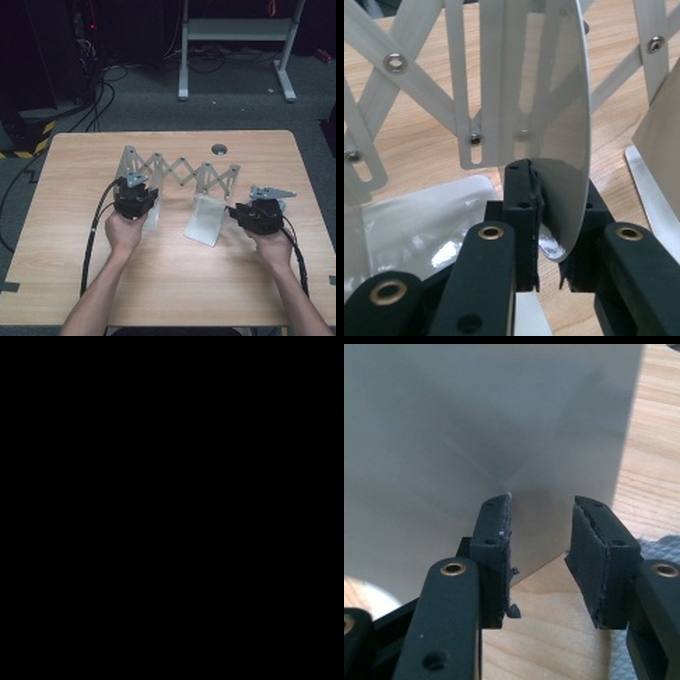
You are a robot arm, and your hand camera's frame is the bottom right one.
Could you work out the distance between the spot at pixel x=379, y=637 and the spot at pixel x=557, y=591? In cm, please.
about 10.7 centimeters
depth of the spot at pixel x=483, y=525
In cm, please.
about 8.7 centimeters
Measure the spot at pixel x=529, y=616 to the spot at pixel x=483, y=525, straight line. In cm, please.
about 8.3 centimeters
